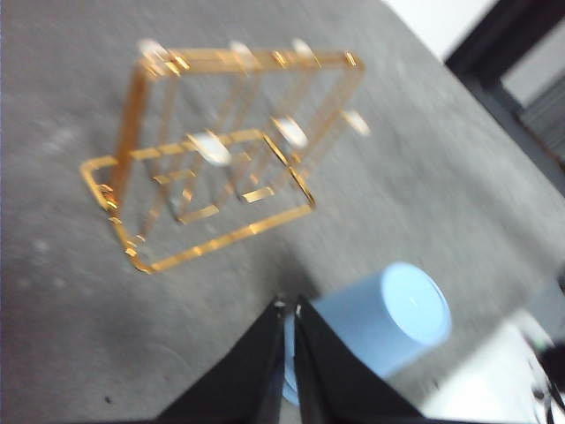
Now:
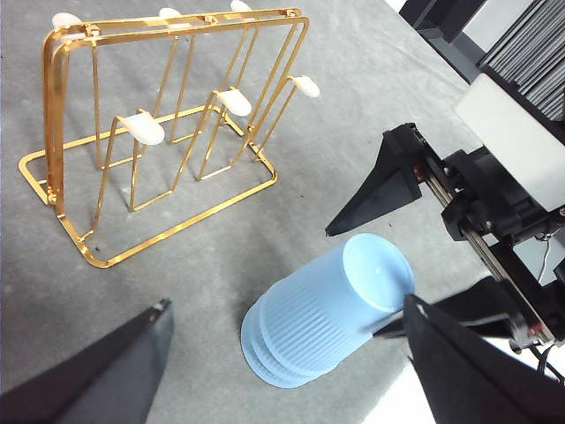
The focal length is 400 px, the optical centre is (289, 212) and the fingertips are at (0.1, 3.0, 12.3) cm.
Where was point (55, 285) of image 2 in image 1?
[101, 284]
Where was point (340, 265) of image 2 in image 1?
[377, 292]
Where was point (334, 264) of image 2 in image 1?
[370, 291]
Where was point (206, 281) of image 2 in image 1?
[239, 296]
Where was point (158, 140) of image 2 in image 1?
[223, 159]
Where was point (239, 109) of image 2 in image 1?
[296, 139]
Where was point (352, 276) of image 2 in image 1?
[390, 304]
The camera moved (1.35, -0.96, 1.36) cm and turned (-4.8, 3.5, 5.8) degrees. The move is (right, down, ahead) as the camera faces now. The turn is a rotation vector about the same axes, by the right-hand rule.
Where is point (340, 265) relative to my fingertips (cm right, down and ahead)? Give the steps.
Same point in image 1: (377, 292)
Lens distortion: small
Corrected for the turn = (377, 292) rotated by (4.8, -3.5, -5.8) degrees = (357, 249)
Disparity in x = 357 − 340 = 17 px
Pixels from centre = 357 − 289 = 68 px
Depth = (focal length × move right − pixels from centre × move ahead) / disparity = (400 × 1.35 − 68 × 1.36) / 17 = (540 − 92.48) / 17 = 447.52 / 17 = 26.3 cm
Right of the camera = (x − centre x) × depth / focal length = (340 − 289) × 26.3 / 400 = 3.4 cm
Down from the camera = (y − centre y) × depth / focal length = (265 − 212) × 26.3 / 400 = 3.5 cm
Offset = (right, down, depth) − fingertips = (3.4, 3.5, 26.3) − (0.1, 3.0, 12.3) = (3.3, 0.5, 14.0) cm
Would closing now pinch that exact spot? no
